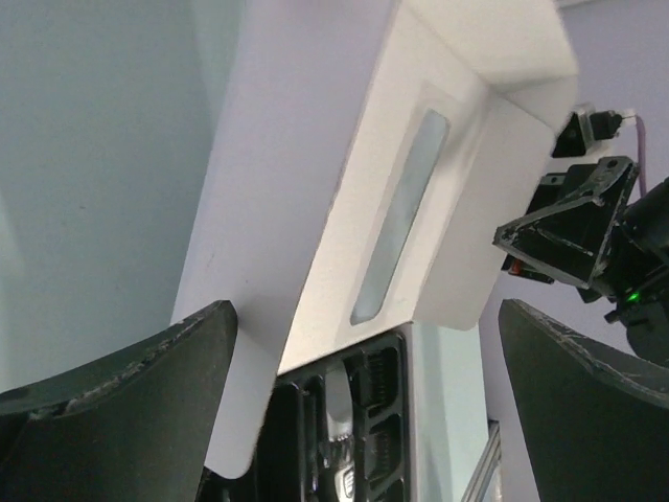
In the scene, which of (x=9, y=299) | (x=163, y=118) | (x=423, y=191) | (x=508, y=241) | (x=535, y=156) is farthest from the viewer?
(x=535, y=156)

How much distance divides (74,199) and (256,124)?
0.122 metres

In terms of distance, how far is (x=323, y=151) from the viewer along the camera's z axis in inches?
5.54

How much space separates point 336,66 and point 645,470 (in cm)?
12.5

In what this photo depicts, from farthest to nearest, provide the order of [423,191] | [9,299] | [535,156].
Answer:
[535,156]
[423,191]
[9,299]

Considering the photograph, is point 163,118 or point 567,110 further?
point 567,110

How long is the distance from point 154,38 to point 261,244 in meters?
0.177

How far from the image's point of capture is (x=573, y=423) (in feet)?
0.296

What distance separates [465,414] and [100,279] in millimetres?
626

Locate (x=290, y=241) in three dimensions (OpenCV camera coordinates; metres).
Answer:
(-0.014, -0.003, 0.146)

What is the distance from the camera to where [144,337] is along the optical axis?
253 mm

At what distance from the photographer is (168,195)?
0.876 ft

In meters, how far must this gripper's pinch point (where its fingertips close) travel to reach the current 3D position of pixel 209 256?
0.060

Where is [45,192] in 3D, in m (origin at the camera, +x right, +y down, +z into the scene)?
(-0.130, -0.026, 0.214)

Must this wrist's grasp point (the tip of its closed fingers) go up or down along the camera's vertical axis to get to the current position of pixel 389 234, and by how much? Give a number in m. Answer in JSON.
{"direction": "up", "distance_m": 0.030}

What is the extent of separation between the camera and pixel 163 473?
0.098 m

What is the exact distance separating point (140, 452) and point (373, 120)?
201 millimetres

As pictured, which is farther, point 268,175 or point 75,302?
point 75,302

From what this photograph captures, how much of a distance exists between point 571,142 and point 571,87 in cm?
6.3

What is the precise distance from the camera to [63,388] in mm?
80

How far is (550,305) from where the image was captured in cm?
72.9

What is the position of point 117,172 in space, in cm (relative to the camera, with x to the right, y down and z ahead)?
(-11.1, -4.1, 24.2)

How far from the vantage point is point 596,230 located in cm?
30.8

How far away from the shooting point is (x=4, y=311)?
201mm

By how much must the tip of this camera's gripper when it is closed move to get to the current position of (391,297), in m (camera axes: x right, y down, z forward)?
(0.033, 0.017, 0.200)

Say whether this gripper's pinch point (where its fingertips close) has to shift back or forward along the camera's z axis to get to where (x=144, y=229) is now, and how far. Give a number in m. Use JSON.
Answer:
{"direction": "forward", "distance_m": 0.105}

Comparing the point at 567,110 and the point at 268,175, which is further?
the point at 567,110
